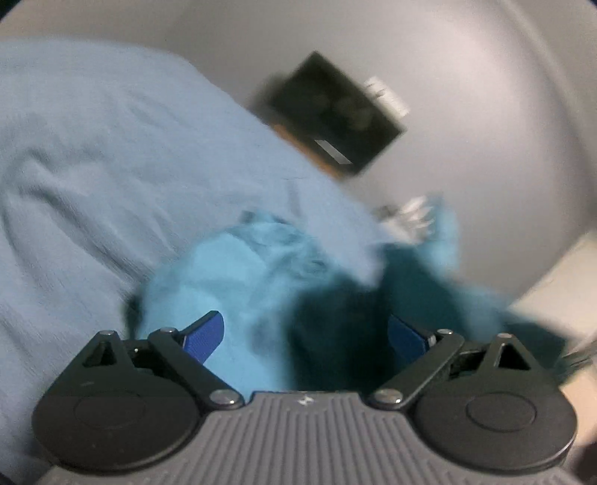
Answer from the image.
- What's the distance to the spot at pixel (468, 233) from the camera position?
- ~2.09m
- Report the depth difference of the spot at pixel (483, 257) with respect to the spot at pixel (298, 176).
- ~1.43m
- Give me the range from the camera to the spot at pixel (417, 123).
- ~1.78m
